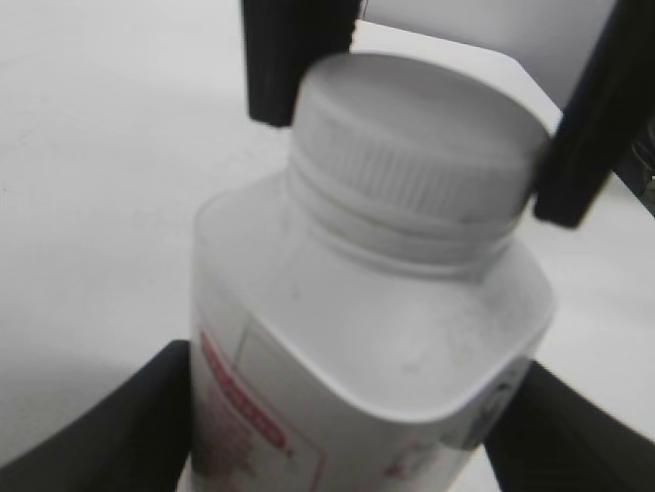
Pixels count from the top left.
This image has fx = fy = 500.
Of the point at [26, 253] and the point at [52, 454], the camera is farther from the point at [26, 253].
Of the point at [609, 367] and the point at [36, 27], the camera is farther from the point at [36, 27].
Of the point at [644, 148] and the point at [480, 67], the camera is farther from the point at [644, 148].
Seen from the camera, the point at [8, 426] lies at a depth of 143 millimetres.
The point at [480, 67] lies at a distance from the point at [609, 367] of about 422 millimetres.
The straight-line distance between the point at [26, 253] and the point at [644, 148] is 1120 millimetres.
